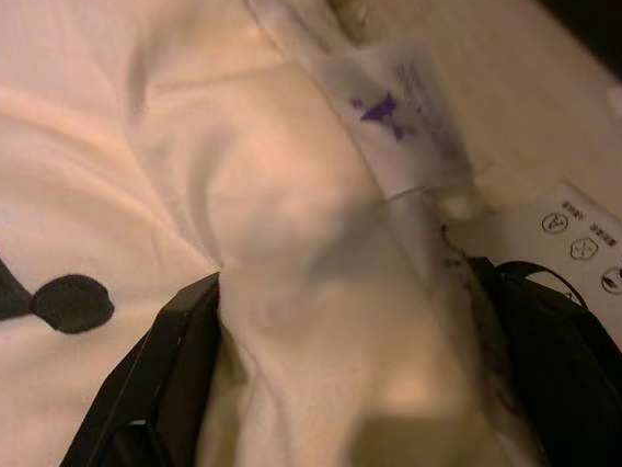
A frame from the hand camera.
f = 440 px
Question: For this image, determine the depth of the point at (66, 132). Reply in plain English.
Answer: The distance between the lens and the point at (66, 132) is 12.9 cm.

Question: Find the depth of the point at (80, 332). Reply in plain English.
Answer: The distance from the camera to the point at (80, 332) is 10.6 cm.

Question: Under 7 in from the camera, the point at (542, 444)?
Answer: Yes.

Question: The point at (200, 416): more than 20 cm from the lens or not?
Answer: No.

